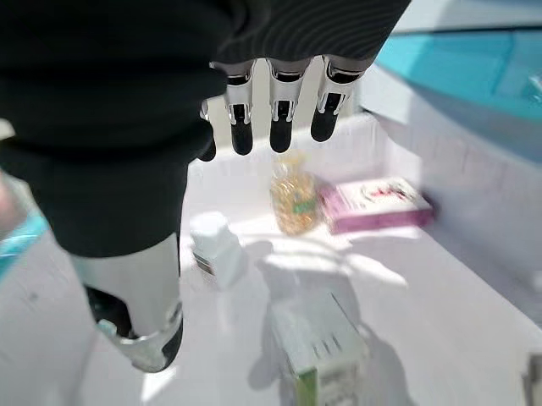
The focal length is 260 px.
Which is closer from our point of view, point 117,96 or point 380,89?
point 117,96

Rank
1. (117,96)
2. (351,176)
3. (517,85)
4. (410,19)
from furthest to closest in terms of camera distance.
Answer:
1. (351,176)
2. (410,19)
3. (517,85)
4. (117,96)

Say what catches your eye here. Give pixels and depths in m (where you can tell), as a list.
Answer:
- small white bottle (212, 246)
- yellow bottle (293, 203): 0.316 m

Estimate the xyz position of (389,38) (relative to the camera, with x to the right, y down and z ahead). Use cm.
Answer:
(12.9, -17.6, 27.4)

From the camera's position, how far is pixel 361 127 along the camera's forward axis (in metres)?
0.334

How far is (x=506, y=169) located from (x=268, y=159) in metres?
0.225

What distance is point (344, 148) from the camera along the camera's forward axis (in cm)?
33.9

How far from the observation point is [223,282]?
0.255 m

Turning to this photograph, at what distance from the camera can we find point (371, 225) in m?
0.299

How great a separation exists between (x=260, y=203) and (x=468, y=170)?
0.218 metres

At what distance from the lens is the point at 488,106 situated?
0.583 feet

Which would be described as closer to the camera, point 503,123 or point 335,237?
point 503,123

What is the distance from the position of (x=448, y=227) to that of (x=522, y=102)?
14.5cm

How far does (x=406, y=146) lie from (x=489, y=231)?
0.405ft

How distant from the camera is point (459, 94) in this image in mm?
199

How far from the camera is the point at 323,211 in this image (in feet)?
1.036

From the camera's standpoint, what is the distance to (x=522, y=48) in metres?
0.148

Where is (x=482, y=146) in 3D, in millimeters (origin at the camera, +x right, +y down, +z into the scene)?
(162, -45, 196)
